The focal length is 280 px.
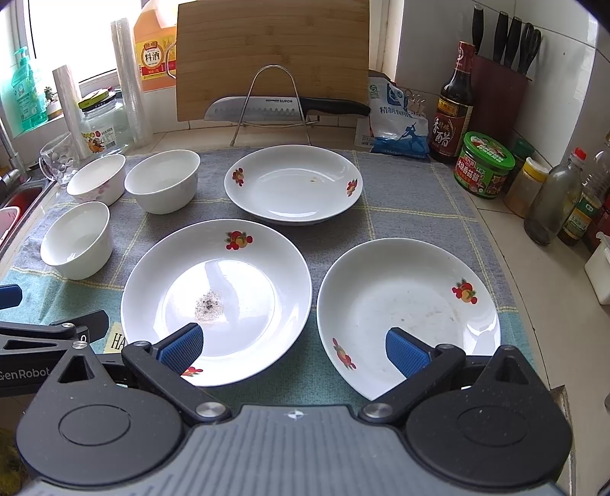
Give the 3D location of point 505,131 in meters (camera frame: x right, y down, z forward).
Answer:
(0.416, -0.256, 0.402)

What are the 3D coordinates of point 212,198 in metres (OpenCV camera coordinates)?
(-0.117, -0.089, 0.388)

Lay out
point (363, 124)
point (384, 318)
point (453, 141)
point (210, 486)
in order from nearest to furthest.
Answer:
point (210, 486)
point (384, 318)
point (453, 141)
point (363, 124)

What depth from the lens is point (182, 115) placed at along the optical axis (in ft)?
1.518

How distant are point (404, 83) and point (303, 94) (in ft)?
0.727

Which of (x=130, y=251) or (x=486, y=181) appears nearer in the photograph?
(x=130, y=251)

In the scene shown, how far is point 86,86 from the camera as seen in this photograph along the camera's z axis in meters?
0.540

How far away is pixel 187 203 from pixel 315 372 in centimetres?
27.6

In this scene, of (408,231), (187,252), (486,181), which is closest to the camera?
(187,252)

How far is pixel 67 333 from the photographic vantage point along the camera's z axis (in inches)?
4.18

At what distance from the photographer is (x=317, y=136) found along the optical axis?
1.724ft

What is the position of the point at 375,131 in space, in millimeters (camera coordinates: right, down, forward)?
(151, -241, 475)

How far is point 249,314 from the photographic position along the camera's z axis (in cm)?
26.4

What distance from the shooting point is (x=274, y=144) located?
49.9cm

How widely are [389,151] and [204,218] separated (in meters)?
0.344

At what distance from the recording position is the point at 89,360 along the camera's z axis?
0.218 ft

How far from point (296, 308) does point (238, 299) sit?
2.49 inches

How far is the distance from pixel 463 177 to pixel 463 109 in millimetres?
128

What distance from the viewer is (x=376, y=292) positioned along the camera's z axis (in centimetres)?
28.1

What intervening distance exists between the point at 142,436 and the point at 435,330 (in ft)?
0.888

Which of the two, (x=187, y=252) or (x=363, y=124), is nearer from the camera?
(x=187, y=252)

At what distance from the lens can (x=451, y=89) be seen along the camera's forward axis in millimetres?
383

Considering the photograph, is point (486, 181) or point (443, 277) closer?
point (443, 277)
